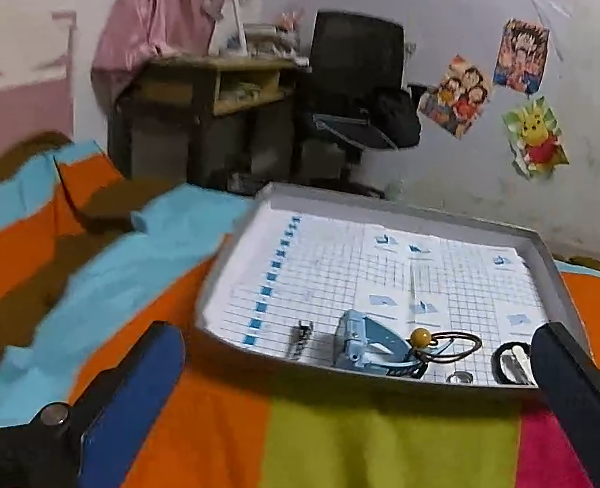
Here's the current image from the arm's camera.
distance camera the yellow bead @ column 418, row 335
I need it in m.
0.330
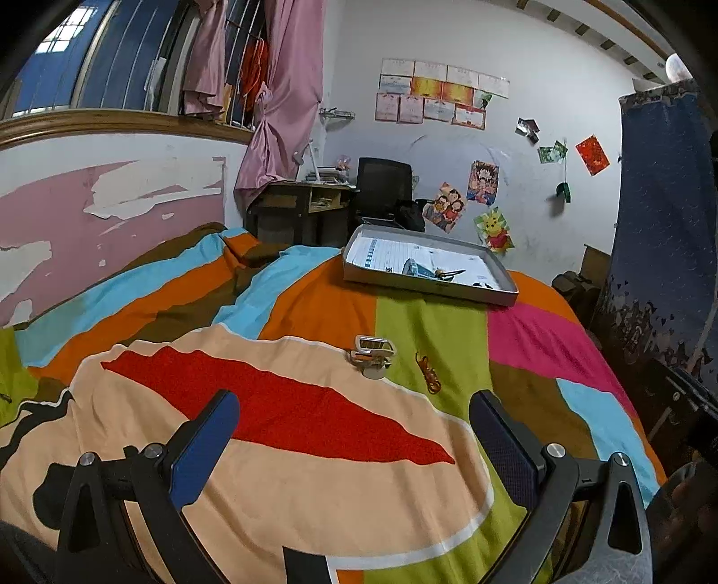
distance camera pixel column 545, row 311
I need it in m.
0.487
